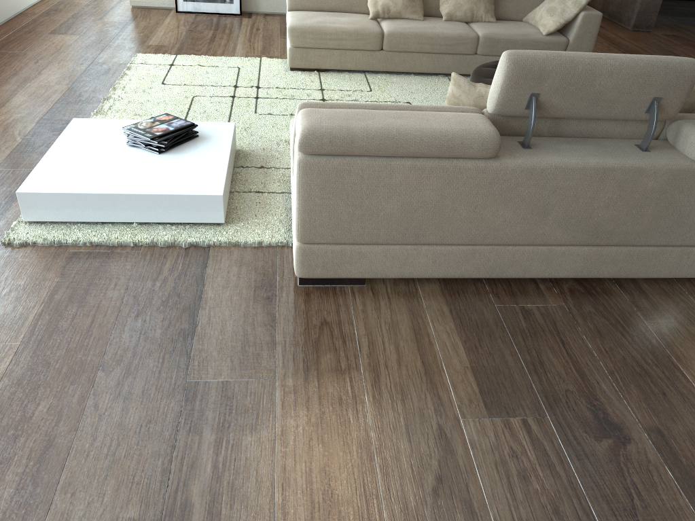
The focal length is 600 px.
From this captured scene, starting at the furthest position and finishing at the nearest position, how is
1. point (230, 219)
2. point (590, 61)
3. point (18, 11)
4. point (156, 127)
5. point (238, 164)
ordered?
1. point (18, 11)
2. point (238, 164)
3. point (156, 127)
4. point (230, 219)
5. point (590, 61)

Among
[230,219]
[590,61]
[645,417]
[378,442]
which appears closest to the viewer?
[378,442]

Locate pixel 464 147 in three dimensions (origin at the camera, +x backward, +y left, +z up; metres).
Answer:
(-2.22, -0.43, 0.42)

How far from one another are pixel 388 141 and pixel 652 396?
4.25 ft

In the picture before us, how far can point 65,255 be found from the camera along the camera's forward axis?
260 cm

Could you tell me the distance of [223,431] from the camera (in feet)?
6.13

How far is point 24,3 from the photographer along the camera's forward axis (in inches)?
242

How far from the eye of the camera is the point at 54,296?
2363 mm

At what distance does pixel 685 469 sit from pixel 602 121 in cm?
138

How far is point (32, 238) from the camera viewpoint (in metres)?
2.65

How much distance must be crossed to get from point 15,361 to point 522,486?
1703mm

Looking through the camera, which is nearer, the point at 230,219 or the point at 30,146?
the point at 230,219

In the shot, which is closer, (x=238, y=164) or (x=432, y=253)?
(x=432, y=253)

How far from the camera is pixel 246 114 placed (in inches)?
160

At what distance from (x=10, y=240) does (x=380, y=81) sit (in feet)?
10.3

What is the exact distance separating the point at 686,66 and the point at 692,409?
128 centimetres

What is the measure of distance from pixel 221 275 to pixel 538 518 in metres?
1.52

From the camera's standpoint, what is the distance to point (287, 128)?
3911 mm

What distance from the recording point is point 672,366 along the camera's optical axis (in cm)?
225

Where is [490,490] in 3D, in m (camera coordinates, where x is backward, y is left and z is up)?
(-1.75, -0.42, -0.67)

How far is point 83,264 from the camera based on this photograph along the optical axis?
2.55 metres

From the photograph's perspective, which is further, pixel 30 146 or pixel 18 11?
pixel 18 11

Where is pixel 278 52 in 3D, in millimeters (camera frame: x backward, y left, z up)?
(-5452, 627, 1881)
